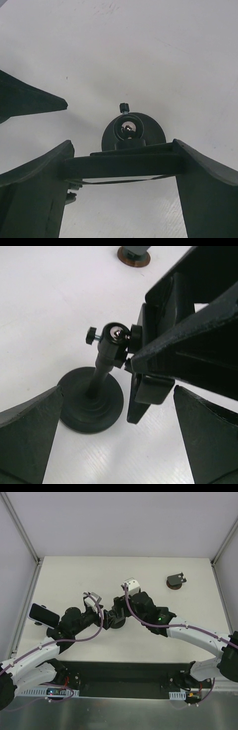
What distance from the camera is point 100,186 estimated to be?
1.085 ft

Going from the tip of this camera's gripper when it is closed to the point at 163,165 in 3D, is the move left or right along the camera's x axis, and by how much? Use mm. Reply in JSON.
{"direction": "right", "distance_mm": 23}

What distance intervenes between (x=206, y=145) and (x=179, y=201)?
0.10 m

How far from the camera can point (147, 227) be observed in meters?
0.30

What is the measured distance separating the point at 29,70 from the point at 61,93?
0.331ft

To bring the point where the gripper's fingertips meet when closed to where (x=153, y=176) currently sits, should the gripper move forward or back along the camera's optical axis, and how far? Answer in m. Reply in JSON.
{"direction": "back", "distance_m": 0.023}

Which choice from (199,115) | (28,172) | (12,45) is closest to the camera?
(28,172)

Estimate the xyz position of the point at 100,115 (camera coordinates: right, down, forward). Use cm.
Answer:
(-3.5, -0.7, 37.2)

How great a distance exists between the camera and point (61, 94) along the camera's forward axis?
399 millimetres

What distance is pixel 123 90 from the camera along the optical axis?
0.38m

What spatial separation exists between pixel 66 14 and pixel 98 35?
0.358 ft

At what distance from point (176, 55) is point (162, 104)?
110 mm

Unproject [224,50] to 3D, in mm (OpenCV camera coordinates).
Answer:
(209, -135, 374)

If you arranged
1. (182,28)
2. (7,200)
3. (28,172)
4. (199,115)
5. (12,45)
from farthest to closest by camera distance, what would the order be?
(12,45) → (182,28) → (199,115) → (28,172) → (7,200)

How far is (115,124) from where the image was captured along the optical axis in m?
0.17

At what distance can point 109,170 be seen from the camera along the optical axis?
11.5cm

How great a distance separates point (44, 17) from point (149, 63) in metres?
0.29

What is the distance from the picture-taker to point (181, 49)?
0.39m

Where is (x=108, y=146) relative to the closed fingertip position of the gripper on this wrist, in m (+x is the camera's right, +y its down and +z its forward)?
(-0.021, 0.027, 0.184)

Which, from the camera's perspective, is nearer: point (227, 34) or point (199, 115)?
point (199, 115)

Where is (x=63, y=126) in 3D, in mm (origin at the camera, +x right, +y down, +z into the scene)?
(-106, 15, 377)

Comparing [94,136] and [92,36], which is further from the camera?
[92,36]

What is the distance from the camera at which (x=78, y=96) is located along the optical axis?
39.2 cm

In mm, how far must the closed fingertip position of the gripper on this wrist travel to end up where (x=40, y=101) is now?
95

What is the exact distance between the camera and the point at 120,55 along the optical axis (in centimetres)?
40.7

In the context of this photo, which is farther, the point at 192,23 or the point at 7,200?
the point at 192,23

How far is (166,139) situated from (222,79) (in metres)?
0.16
